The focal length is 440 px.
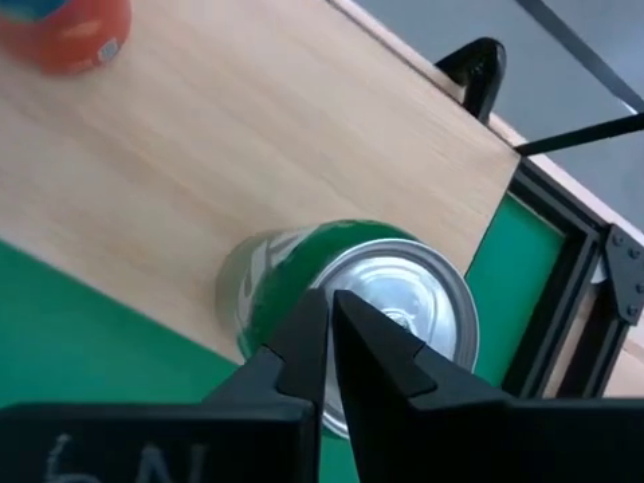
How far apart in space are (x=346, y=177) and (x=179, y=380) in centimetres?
15.5

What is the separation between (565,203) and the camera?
0.34 m

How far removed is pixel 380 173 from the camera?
252 mm

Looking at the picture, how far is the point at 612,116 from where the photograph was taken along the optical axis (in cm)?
155.4

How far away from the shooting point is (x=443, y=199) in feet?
0.88

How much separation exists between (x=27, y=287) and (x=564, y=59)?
1697mm

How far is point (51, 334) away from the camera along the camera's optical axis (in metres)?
0.23

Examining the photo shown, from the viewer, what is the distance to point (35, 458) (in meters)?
0.04

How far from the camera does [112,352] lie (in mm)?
244

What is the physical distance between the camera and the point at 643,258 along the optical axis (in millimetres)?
363

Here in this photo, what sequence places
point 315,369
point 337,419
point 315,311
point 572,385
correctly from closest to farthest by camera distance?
1. point 315,369
2. point 315,311
3. point 337,419
4. point 572,385

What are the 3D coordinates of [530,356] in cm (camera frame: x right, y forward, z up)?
(15.6, 33.6, -8.6)

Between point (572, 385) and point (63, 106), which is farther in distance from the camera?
point (572, 385)

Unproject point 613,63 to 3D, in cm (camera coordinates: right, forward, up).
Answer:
(100.9, 155.8, 61.6)

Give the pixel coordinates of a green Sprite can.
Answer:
[273,287]

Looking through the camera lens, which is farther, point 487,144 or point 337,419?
point 487,144

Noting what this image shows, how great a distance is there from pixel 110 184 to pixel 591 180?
167.7cm

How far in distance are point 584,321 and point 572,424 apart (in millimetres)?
377
